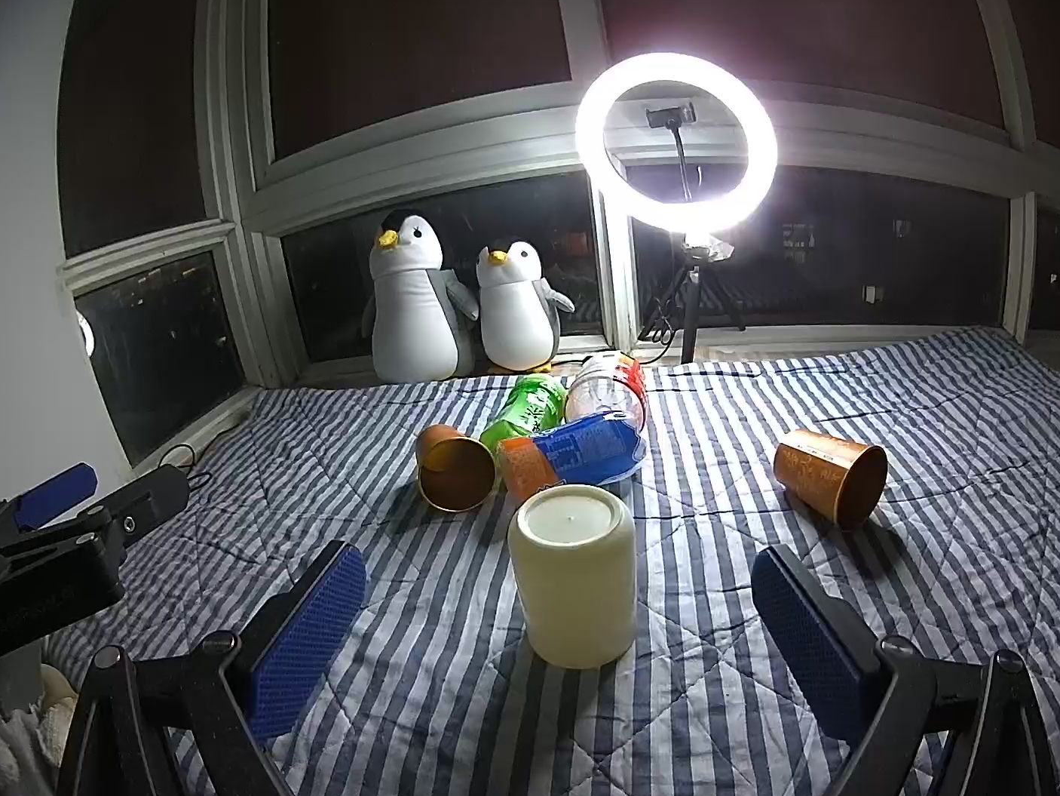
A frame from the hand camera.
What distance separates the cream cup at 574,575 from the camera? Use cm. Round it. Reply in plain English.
The cream cup at 574,575 appears at a camera distance of 23cm.

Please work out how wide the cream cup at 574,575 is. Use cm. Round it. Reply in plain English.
Edge to edge, the cream cup at 574,575 spans 7cm.

